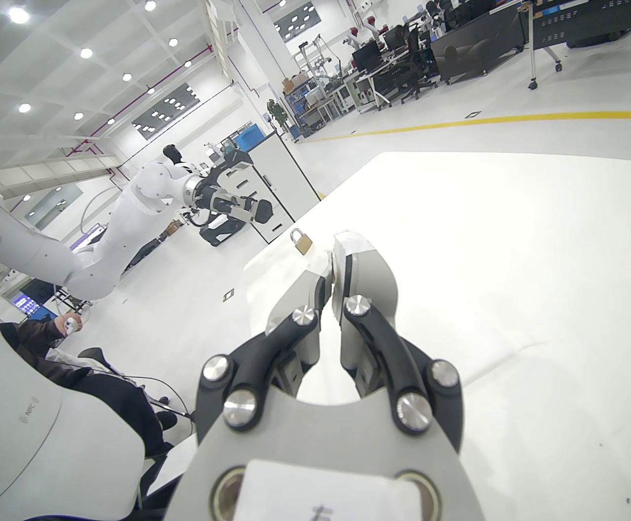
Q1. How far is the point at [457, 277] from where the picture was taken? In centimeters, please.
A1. 30.4cm

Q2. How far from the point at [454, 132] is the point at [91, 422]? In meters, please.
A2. 2.934m

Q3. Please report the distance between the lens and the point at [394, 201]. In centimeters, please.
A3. 52.8cm

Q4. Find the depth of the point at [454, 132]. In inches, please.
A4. 89.0in

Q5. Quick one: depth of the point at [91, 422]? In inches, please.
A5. 13.5in

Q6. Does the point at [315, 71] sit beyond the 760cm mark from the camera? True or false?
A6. false

